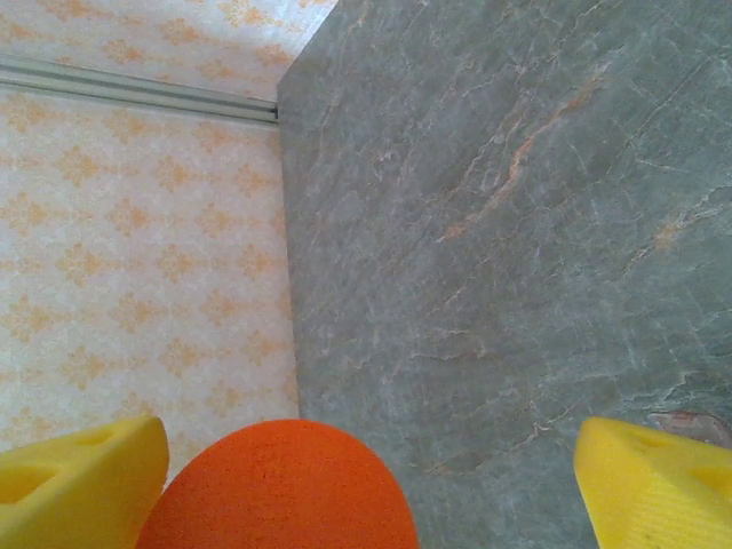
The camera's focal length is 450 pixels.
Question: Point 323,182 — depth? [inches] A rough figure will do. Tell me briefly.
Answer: Looking through the camera, point 323,182 is about 23 inches away.

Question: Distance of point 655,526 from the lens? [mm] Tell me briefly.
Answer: The camera sees point 655,526 at a depth of 70 millimetres.

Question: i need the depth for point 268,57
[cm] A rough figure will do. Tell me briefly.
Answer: Point 268,57 has a depth from the camera of 64 centimetres.

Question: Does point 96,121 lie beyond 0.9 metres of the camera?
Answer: No.

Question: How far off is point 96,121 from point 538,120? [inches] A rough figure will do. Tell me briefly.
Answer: Taking depth into account, point 538,120 and point 96,121 are 25 inches apart.

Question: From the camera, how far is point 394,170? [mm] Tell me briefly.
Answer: Point 394,170 has a depth from the camera of 445 millimetres.

